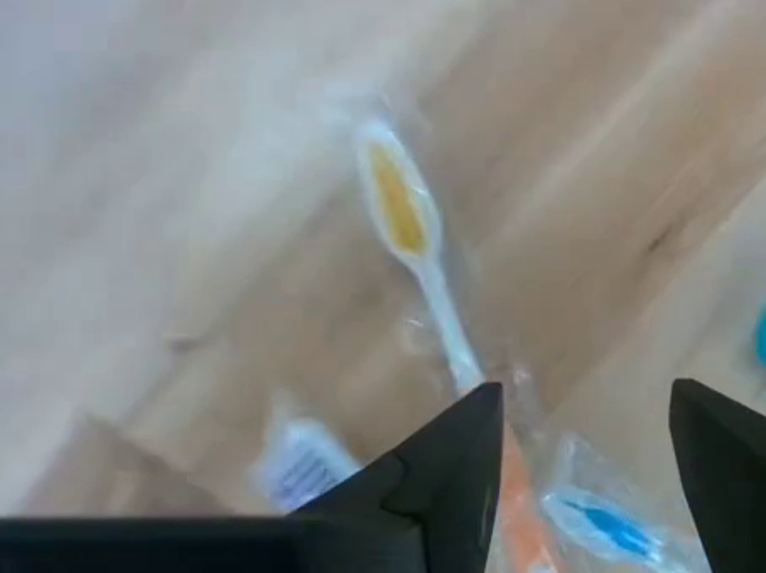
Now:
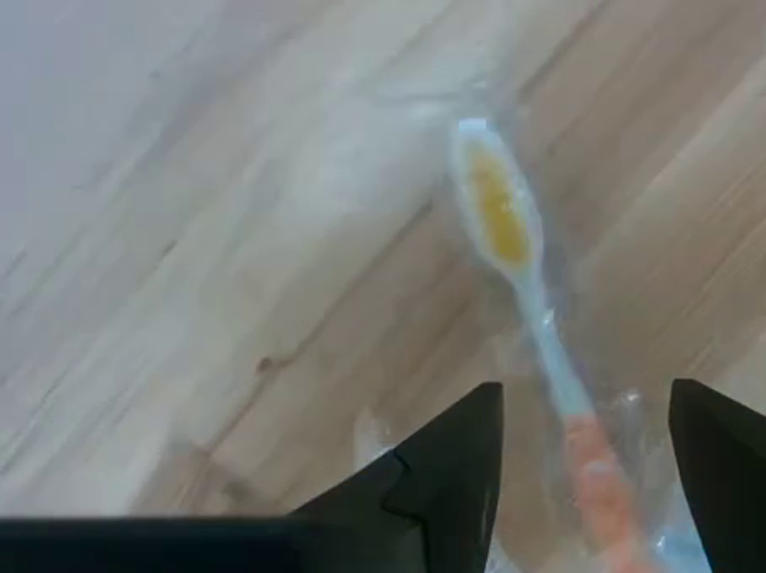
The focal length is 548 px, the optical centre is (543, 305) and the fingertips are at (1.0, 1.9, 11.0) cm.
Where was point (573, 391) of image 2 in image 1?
[468, 369]
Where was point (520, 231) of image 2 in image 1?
[420, 225]
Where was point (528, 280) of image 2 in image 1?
[429, 269]
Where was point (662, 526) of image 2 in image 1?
[550, 485]
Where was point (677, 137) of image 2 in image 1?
[561, 148]
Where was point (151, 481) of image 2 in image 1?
[60, 457]
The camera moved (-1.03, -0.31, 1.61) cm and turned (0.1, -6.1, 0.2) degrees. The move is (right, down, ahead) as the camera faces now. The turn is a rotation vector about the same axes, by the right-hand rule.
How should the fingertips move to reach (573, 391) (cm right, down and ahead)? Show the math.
In image 1: (468, 369)
Lens distortion: small
Without the rotation = (468, 369) rotated by (-0.1, 6.1, -0.2) degrees = (527, 370)
Shift in x = 527 - 573 = -46 px
Pixels from centre = 527 - 543 = -16 px
Depth = (focal length × move right - pixels from centre × move ahead) / shift = (548 × (-1.03) - (-16) × 1.61) / (-46) = (-564.44 - (-25.76)) / (-46) = -538.68 / (-46) = 11.7 cm
Right of the camera = (x - centre x) × depth / focal length = (573 - 543) × 11.7 / 548 = 0.6 cm
Down from the camera = (y - centre y) × depth / focal length = (391 - 305) × 11.7 / 548 = 1.8 cm
From the fingertips = (right, down, depth) - fingertips = (0.6, 1.8, 11.7) - (1.0, 1.9, 11.0) = (-0.4, -0.1, 0.7) cm
Between the fingers? maybe
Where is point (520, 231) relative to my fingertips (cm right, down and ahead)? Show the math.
In image 1: (420, 225)
Lens distortion: small
Without the rotation = (420, 225) rotated by (-0.1, 6.1, -0.2) degrees = (480, 228)
Shift in x = 480 - 520 = -40 px
Pixels from centre = 480 - 543 = -63 px
Depth = (focal length × move right - pixels from centre × move ahead) / shift = (548 × (-1.03) - (-63) × 1.61) / (-40) = (-564.44 - (-101.43)) / (-40) = -463.01 / (-40) = 11.6 cm
Right of the camera = (x - centre x) × depth / focal length = (520 - 543) × 11.6 / 548 = -0.5 cm
Down from the camera = (y - centre y) × depth / focal length = (231 - 305) × 11.6 / 548 = -1.6 cm
From the fingertips = (right, down, depth) - fingertips = (-0.5, -1.6, 11.6) - (1.0, 1.9, 11.0) = (-1.5, -3.5, 0.6) cm
Between the fingers? no
